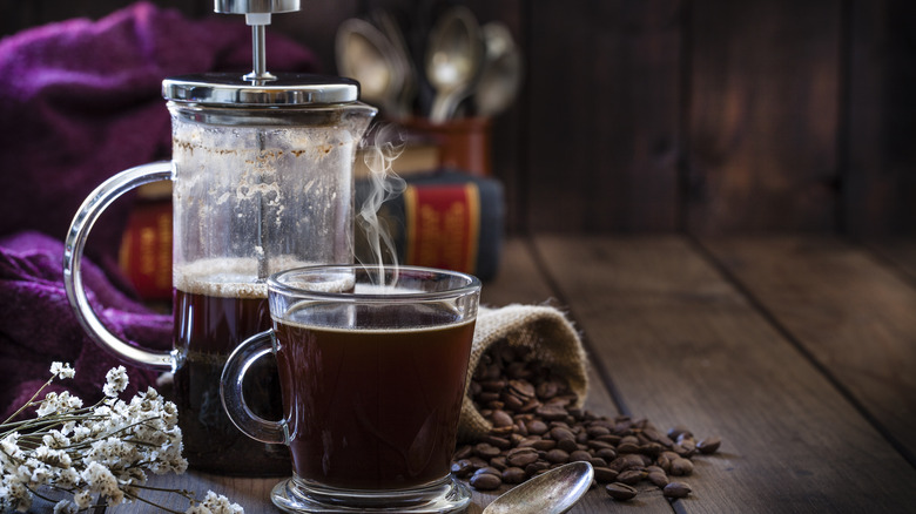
I'd like to know the width of the metal spoon seen at [453, 60]. Close to 38 millimetres.
Is the burlap sack seen at [530, 335]'s width under 150 millimetres? Write 1 for yes and 0 for no. 1
how long the dark book seen at [409, 223] is? Approximately 238 millimetres.
How do the metal spoon seen at [453, 60] and the burlap sack seen at [530, 335] compare, which is closer to the camera? The burlap sack is the nearer one.
For this image, determine the depth of the dark book seen at [409, 223]. Around 1108 millimetres.
